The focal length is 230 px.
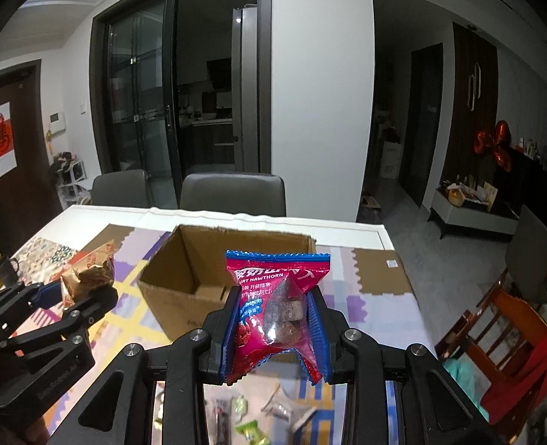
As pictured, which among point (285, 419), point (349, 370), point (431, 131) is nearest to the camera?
point (349, 370)

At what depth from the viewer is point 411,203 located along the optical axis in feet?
8.171

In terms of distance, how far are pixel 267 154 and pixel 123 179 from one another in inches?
33.65

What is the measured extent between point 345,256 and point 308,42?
3.882ft

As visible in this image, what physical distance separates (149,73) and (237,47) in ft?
2.247

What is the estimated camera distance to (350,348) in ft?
0.219

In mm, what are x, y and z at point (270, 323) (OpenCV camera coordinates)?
(-1, 42, 88)

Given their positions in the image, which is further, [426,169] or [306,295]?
[426,169]

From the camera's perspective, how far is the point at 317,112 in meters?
1.188

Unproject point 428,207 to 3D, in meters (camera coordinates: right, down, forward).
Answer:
(1.781, -0.183, 2.168)

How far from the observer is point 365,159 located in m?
1.283

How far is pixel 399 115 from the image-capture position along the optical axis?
112.01 inches

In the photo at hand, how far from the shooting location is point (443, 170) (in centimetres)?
184.1

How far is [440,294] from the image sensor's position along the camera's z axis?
1.250m

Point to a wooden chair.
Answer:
(499, 331)

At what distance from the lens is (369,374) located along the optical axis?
0.170 ft

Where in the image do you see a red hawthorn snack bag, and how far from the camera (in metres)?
(271,301), 0.097 metres

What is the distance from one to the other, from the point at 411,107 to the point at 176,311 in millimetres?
3514

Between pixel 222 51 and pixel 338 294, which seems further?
pixel 222 51

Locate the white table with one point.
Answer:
(345, 231)
